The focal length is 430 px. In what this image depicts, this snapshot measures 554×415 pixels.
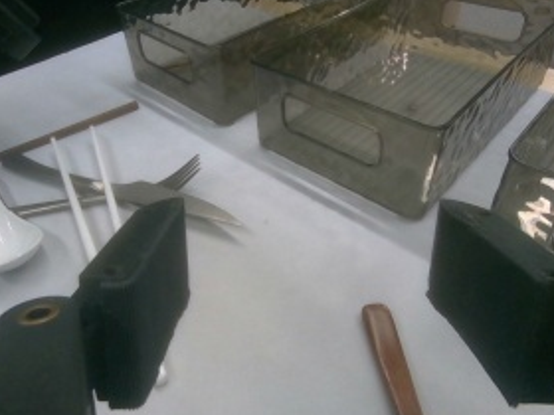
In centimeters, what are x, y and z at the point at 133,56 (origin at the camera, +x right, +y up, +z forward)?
(-14.8, 15.6, 43.7)

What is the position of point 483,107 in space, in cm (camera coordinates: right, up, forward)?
(13.9, 6.7, 28.8)

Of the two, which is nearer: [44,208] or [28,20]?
[44,208]

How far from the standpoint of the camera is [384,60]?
467 mm

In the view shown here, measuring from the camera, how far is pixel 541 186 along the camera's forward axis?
21.6 centimetres

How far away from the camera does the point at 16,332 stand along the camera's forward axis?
0.061 metres

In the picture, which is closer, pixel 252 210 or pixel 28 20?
pixel 252 210

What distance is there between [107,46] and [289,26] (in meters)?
0.270

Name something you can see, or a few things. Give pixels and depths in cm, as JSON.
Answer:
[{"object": "brown utensil handle", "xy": [394, 366], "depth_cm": 21.6}]

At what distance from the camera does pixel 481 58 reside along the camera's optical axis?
1.457 ft

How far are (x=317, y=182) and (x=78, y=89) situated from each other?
0.295 metres

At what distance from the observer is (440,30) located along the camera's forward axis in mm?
462

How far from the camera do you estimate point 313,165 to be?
0.330 m

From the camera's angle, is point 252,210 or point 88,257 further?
point 252,210

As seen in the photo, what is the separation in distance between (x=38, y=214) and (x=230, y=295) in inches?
6.55

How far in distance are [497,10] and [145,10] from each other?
0.352 meters

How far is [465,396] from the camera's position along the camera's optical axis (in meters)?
0.210

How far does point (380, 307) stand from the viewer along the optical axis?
23.8cm
